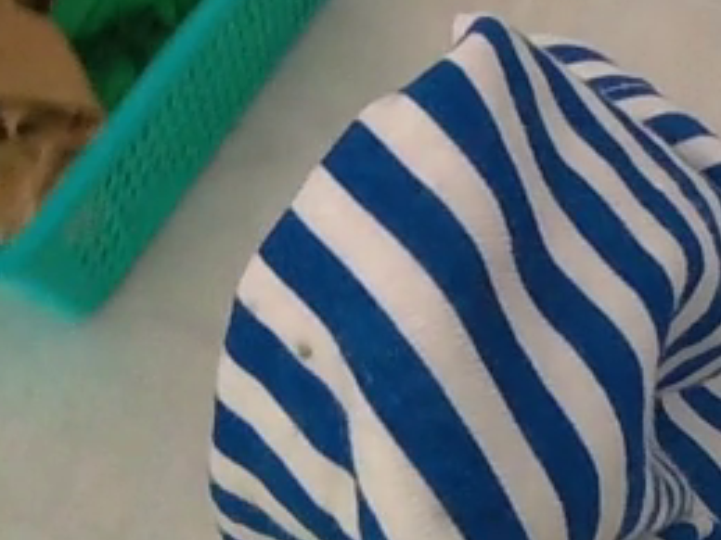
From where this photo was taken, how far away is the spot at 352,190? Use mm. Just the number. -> 86
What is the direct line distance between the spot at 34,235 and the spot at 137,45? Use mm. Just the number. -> 167
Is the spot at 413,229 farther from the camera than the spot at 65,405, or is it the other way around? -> spot at 65,405
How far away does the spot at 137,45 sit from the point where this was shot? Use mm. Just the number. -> 621
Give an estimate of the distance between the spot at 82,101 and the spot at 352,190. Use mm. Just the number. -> 508
